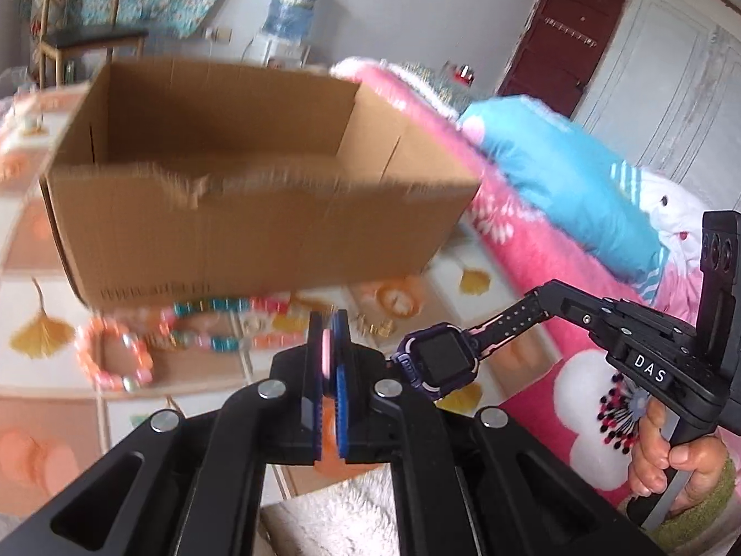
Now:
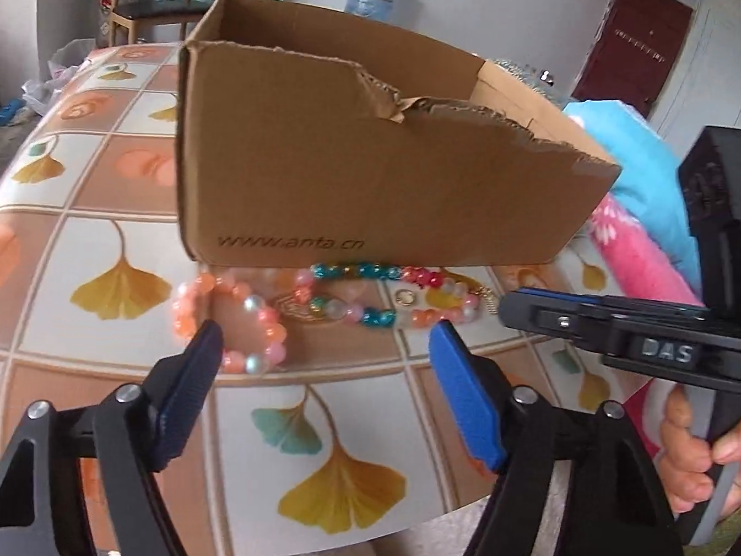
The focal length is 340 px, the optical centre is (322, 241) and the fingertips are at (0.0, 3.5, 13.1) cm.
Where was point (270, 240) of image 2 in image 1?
[137, 290]
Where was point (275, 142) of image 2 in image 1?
[116, 230]
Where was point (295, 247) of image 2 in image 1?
[157, 293]
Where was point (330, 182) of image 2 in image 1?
[165, 248]
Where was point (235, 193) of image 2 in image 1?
[102, 263]
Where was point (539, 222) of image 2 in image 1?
[384, 245]
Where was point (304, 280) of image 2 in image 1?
[167, 317]
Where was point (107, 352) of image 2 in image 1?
[37, 382]
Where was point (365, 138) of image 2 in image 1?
[178, 219]
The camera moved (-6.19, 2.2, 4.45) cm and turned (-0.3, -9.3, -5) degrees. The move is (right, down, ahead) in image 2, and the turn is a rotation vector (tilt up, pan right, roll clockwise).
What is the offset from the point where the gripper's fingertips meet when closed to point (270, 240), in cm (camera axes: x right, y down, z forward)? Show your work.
Match in image 1: (137, 290)
Lens distortion: too large to triangulate
Estimated depth ≈ 16.0 cm
Right of the camera = (x - centre x) × depth / focal length = (270 - 322) × 16.0 / 340 = -2.4 cm
Down from the camera = (y - centre y) × depth / focal length = (240 - 241) × 16.0 / 340 = 0.0 cm
From the fingertips = (right, down, depth) - fingertips = (-2.4, 0.0, 16.0) - (0.0, 3.5, 13.1) = (-2.4, -3.5, 2.9) cm
Between the fingers? no
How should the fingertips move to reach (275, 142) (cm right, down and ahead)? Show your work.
Match in image 1: (116, 230)
Lens distortion: too large to triangulate
Estimated depth ≈ 12.0 cm
Right of the camera = (x - centre x) × depth / focal length = (275 - 322) × 12.0 / 340 = -1.7 cm
Down from the camera = (y - centre y) × depth / focal length = (142 - 241) × 12.0 / 340 = -3.5 cm
From the fingertips = (right, down, depth) - fingertips = (-1.7, -3.5, 12.0) - (0.0, 3.5, 13.1) = (-1.7, -7.0, -1.1) cm
Between the fingers? no
